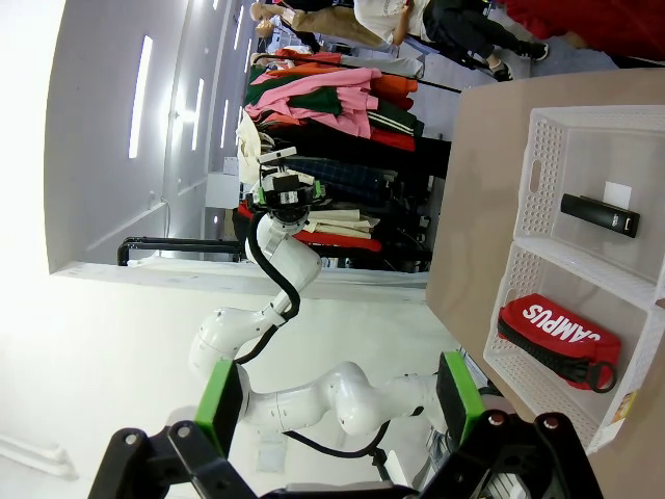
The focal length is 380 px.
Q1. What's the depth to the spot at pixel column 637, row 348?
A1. 30 centimetres

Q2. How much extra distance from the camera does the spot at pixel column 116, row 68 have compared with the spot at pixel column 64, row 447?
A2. 44 centimetres

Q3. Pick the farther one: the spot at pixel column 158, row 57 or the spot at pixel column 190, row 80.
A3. the spot at pixel column 190, row 80

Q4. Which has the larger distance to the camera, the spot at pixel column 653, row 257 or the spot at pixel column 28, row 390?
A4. the spot at pixel column 28, row 390

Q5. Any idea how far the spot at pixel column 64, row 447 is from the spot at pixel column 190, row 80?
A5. 418 centimetres

